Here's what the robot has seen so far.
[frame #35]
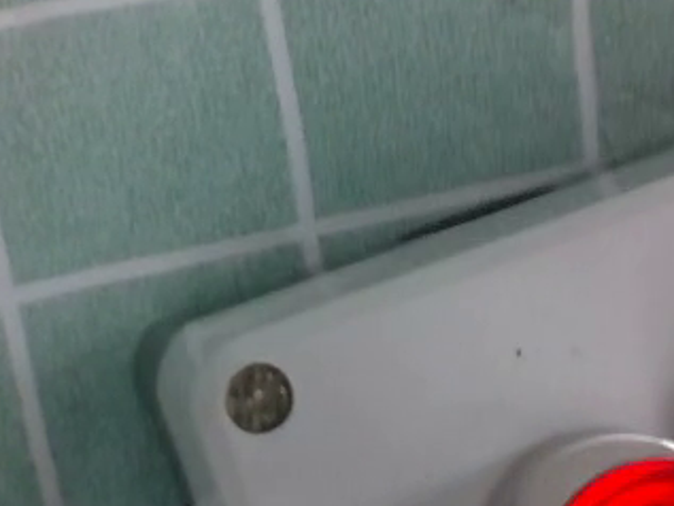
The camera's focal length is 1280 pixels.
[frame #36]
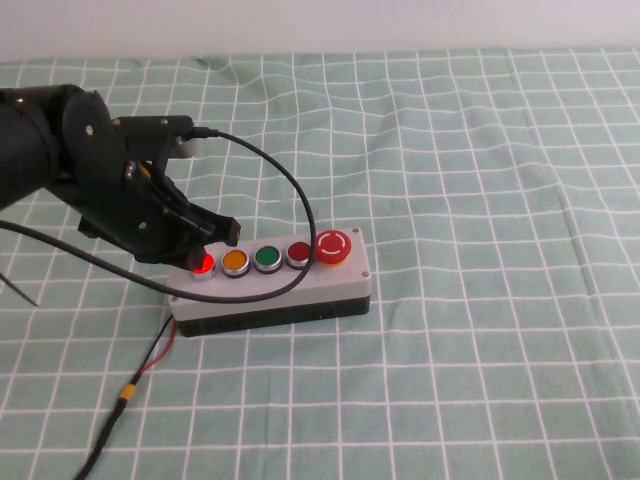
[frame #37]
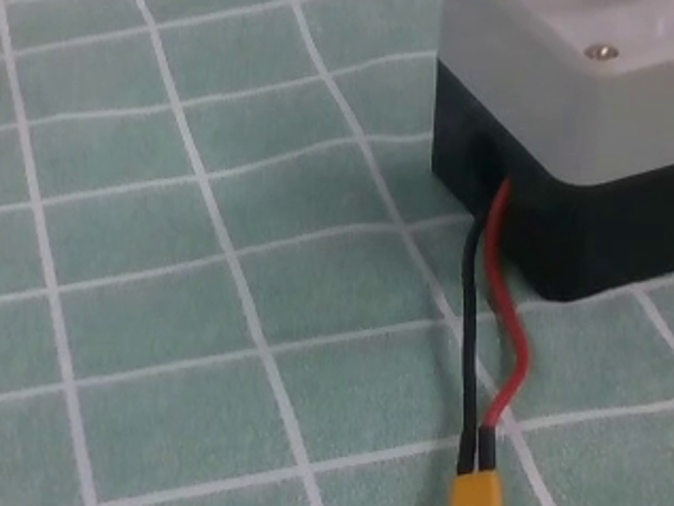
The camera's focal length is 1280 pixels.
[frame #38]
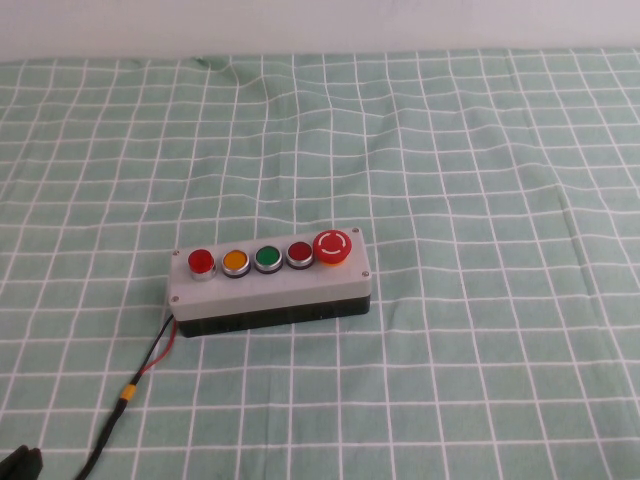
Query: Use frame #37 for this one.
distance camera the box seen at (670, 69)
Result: Approx. 11.9 in.
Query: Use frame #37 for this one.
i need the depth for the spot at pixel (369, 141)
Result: Approx. 15.2 in.
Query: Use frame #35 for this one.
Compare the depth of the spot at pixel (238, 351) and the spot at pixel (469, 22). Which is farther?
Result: The spot at pixel (469, 22).
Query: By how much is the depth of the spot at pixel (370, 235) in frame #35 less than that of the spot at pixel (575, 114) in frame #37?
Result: 4.2 in.
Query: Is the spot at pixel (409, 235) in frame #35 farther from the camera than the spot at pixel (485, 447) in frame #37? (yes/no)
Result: No.
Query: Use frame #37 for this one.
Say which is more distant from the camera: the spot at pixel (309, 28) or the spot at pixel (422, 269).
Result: The spot at pixel (309, 28).
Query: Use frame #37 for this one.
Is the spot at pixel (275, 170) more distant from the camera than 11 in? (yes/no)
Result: Yes.
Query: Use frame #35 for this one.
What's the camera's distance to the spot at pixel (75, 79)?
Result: Approx. 7.4 in.
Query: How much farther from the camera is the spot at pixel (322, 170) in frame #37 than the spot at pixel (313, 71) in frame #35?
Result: 7.1 in.
